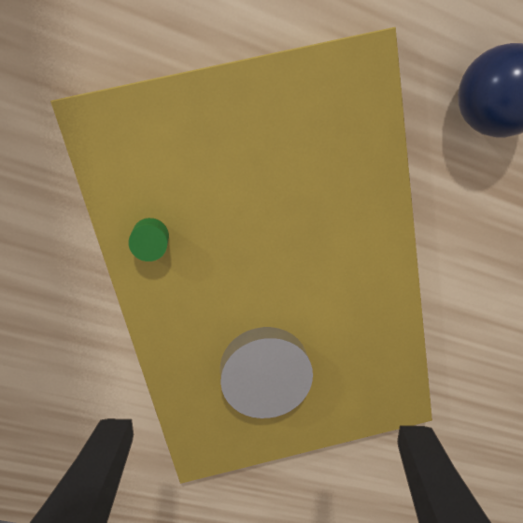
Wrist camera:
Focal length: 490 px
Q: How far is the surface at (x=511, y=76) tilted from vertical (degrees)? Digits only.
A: 56
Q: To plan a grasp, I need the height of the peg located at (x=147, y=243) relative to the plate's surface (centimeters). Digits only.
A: 1.0
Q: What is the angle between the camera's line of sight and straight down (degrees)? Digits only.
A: 21
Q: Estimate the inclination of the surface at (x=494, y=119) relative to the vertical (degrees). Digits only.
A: 38
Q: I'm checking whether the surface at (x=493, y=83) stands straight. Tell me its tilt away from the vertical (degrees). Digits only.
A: 41
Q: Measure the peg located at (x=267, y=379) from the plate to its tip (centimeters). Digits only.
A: 1.0
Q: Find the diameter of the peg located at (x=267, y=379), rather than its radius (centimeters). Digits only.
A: 3.8
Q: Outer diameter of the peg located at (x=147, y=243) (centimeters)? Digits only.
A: 1.4
